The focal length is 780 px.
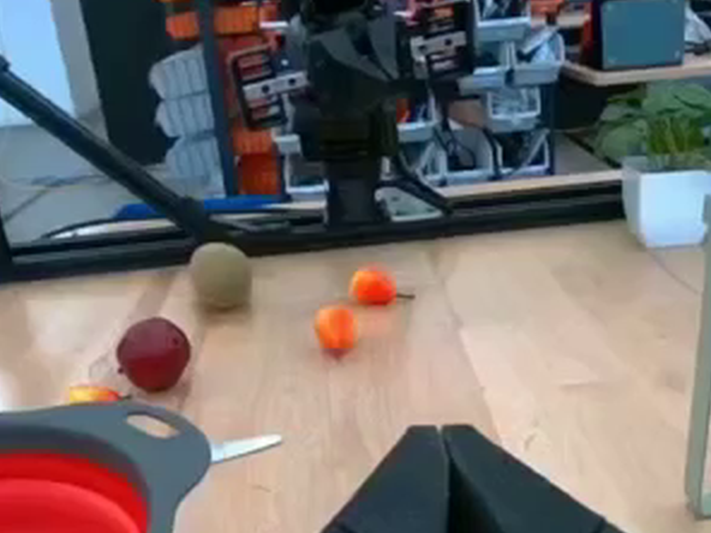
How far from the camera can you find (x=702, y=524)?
34.9 centimetres

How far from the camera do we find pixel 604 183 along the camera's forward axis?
819mm

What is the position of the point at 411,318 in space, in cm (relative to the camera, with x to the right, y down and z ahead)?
(4.4, 4.1, 60.3)

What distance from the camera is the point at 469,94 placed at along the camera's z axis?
96.56 inches

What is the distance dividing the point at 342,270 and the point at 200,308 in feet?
0.45

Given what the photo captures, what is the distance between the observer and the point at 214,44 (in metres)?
2.77

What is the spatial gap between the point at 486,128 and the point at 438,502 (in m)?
2.46

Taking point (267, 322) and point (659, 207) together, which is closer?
point (267, 322)

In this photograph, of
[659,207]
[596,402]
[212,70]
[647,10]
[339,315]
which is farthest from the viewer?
[212,70]

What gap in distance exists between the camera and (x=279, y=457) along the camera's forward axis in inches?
17.09

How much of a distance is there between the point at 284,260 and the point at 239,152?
2131 mm

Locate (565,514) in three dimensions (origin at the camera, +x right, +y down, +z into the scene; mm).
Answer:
(21, 24, 74)

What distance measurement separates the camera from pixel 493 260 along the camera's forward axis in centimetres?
70.1

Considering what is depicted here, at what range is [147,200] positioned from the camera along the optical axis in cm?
76.2

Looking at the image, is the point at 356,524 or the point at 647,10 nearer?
the point at 356,524

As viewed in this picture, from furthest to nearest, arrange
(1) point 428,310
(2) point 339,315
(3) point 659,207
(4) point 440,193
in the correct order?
(4) point 440,193
(3) point 659,207
(1) point 428,310
(2) point 339,315

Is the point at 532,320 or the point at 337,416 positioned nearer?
the point at 337,416

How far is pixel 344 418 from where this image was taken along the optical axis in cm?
46.8

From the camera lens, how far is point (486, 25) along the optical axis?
7.617 feet

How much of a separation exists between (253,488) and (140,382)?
0.15 meters

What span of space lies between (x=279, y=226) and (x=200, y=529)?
1.459 ft

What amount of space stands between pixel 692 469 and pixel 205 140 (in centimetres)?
270.3

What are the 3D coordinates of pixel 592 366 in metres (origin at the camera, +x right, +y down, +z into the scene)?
(0.154, 0.065, 0.500)
